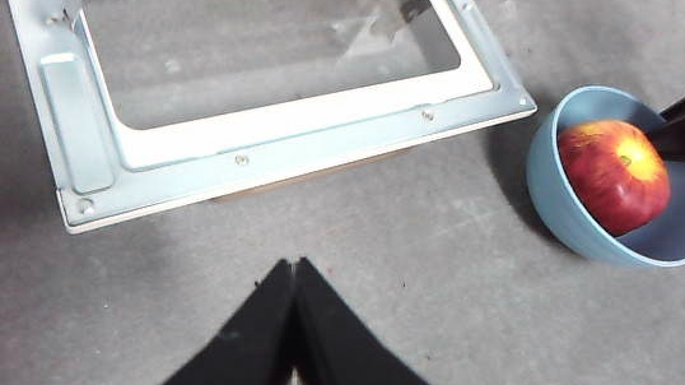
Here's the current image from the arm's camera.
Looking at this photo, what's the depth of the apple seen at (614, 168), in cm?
approximately 34.8cm
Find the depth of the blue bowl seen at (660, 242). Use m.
approximately 0.370m
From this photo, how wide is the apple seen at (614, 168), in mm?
approximately 57mm
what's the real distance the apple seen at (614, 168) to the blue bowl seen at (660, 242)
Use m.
approximately 0.067m
